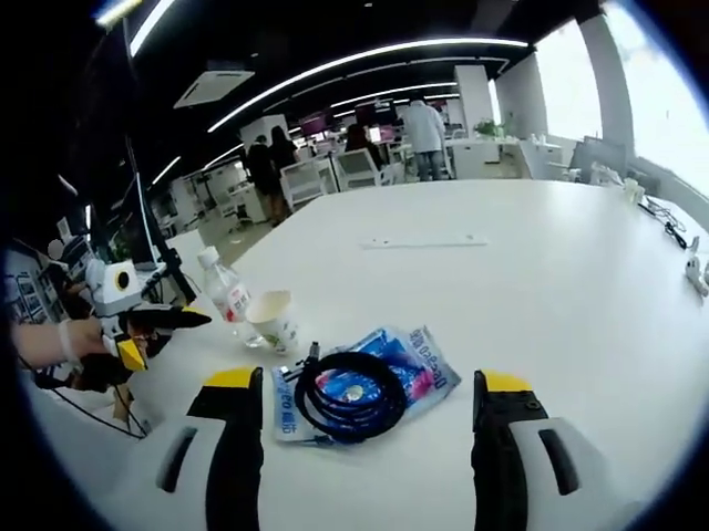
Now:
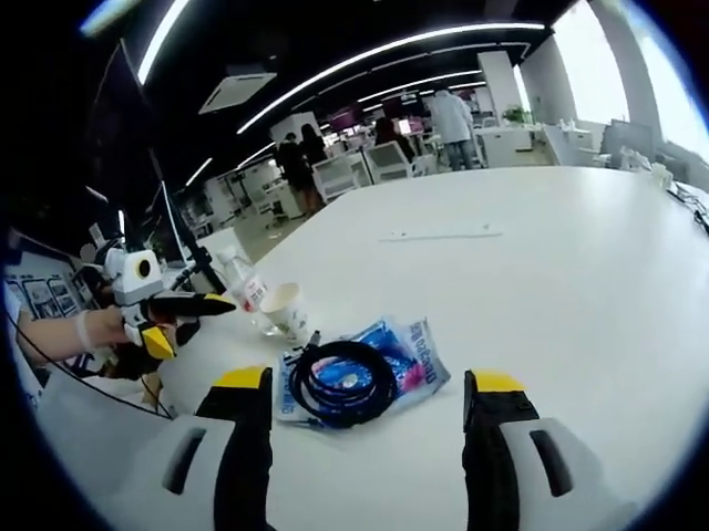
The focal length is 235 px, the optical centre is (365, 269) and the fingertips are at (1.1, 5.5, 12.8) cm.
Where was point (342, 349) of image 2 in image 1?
[344, 360]
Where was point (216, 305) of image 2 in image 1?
[193, 318]
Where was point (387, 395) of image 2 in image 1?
[397, 406]
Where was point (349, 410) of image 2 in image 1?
[360, 425]
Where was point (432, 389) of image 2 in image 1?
[442, 395]
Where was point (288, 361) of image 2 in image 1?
[288, 376]
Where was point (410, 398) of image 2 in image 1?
[421, 406]
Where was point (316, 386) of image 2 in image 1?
[323, 401]
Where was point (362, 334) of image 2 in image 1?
[360, 344]
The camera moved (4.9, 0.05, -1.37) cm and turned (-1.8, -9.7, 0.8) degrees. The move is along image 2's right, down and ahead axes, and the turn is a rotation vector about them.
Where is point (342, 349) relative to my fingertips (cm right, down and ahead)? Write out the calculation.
Same point in image 1: (344, 360)
Lens distortion: small
Corrected for the turn = (344, 360) rotated by (1.8, 9.7, -0.8) degrees = (385, 352)
Parallax in x = 385 - 342 = 43 px
Pixels from centre = 385 - 365 = 20 px
Depth = (focal length · move right - pixels from centre · move ahead) / parallax = (235 · 4.9 - 20 · (-1.37)) / 43 = (1151.5 - (-27.4)) / 43 = 1178.9 / 43 = 27.4 cm
Right of the camera ≈ -2.8 cm
Down from the camera ≈ 9.8 cm
Offset = (right, down, depth) - fingertips = (-2.8, 9.8, 27.4) - (1.1, 5.5, 12.8) = (-3.9, 4.3, 14.6) cm
Would the fingertips close on that exact spot? no
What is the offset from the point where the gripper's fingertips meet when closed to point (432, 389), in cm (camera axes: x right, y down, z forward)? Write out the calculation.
Same point in image 1: (442, 395)
Lens distortion: too large to triangulate
Depth ≈ 21.4 cm
Right of the camera ≈ 7.0 cm
Down from the camera ≈ 12.6 cm
Offset = (right, down, depth) - fingertips = (7.0, 12.6, 21.4) - (1.1, 5.5, 12.8) = (5.9, 7.1, 8.6) cm
Would the fingertips close on that exact spot? no
